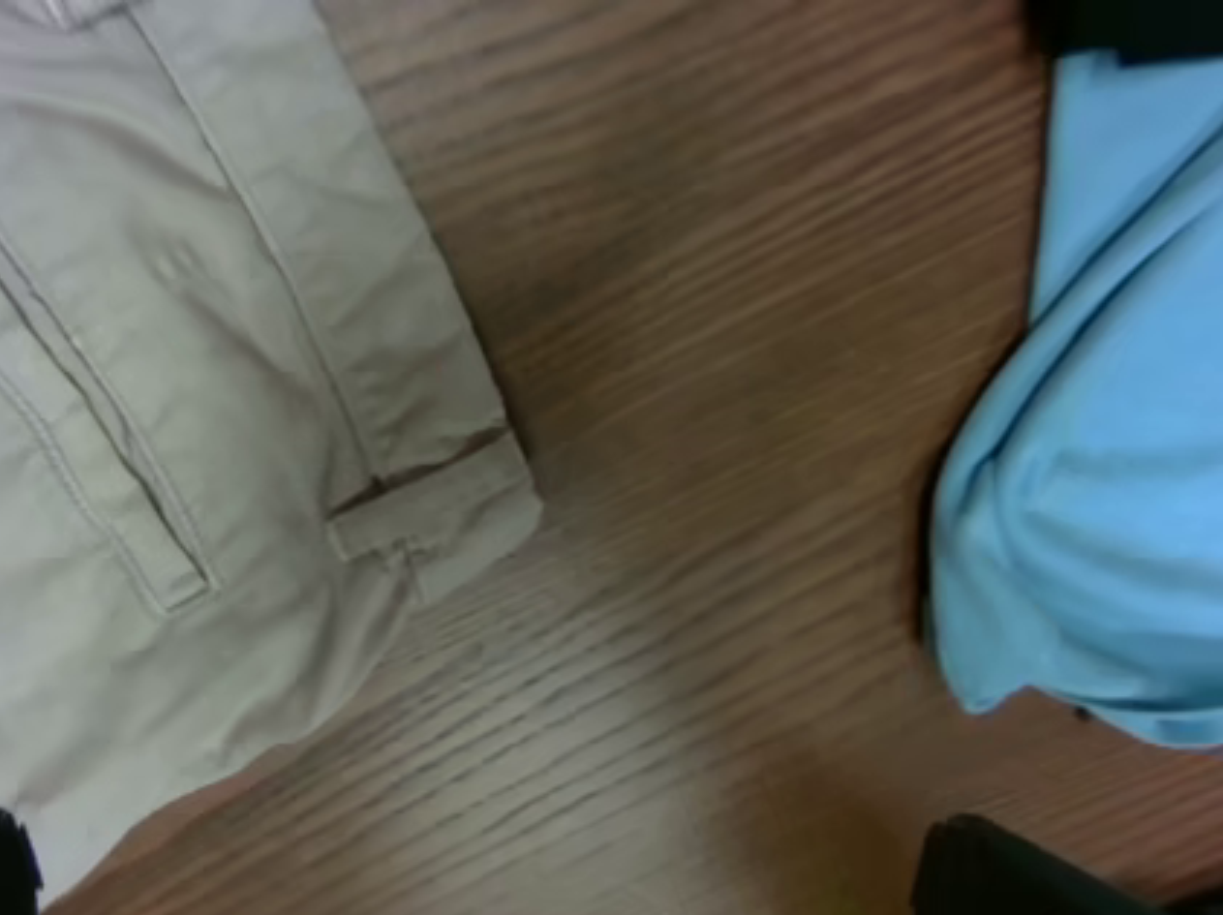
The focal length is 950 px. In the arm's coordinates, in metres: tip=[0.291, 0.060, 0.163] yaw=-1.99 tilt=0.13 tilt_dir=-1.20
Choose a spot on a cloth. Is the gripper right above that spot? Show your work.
Cloth: at (39, 463)
Where the gripper would land: (421, 439)
Gap right in the image ~ -0.104 m
Gap up in the image ~ -0.006 m
Image right, in the arm's axes = (cos(yaw), sin(yaw)) = (cos(-1.99), sin(-1.99)) = (-0.407, -0.913)
Image up, in the arm's axes = (-sin(yaw), cos(yaw)) = (0.913, -0.407)
Move = gap right * image right + gap up * image up = -0.104 * (-0.407, -0.913) + (-0.006) * (0.913, -0.407) = (0.037, 0.097) m
Target = tip + move = (0.291, 0.060) + (0.037, 0.097) = (0.328, 0.157) m
Length of the move = sqrt(0.037**2 + 0.097**2) = 0.104 m
Lined up (within 0.02 m)? 0.104 >= 0.02, so no
